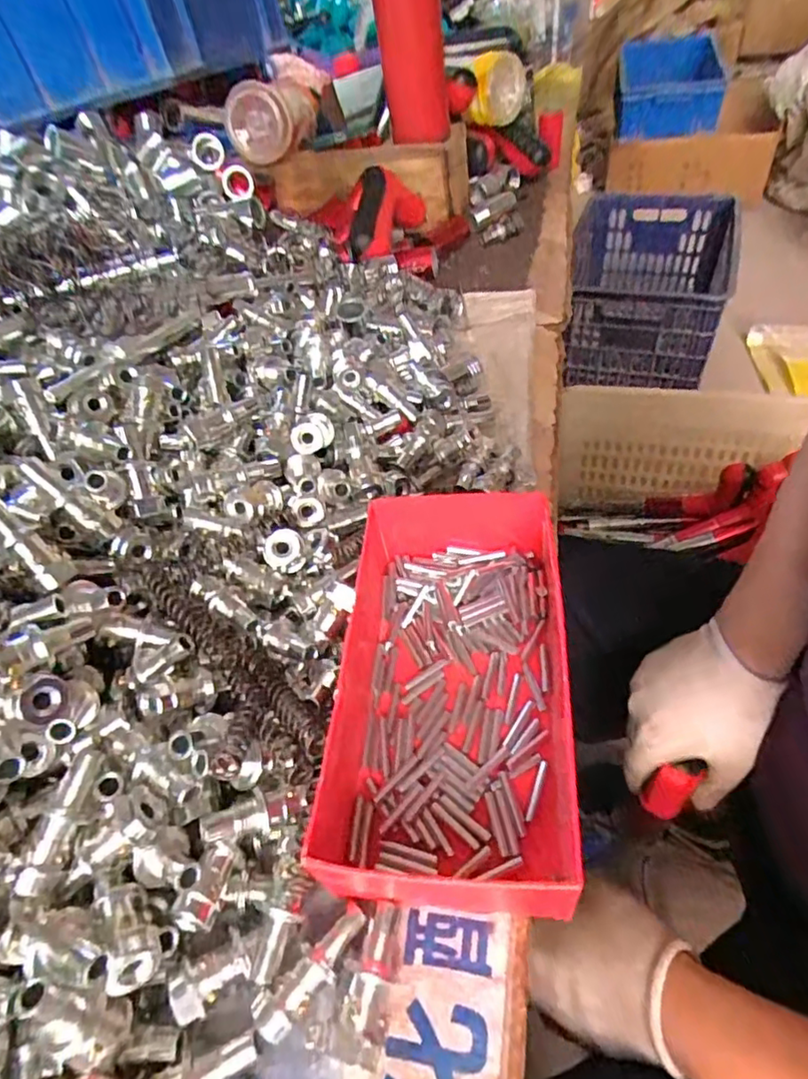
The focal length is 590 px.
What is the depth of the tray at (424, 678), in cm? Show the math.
Edges: (448, 493), (445, 911)
Real span: about 20.9 cm
Span in the image = sqrt((448 - 445)^2 + (911 - 493)^2) = 418 px
Distance = focal length * real span / span in the image = 590 * 20.9 / 418 = 29.5 cm
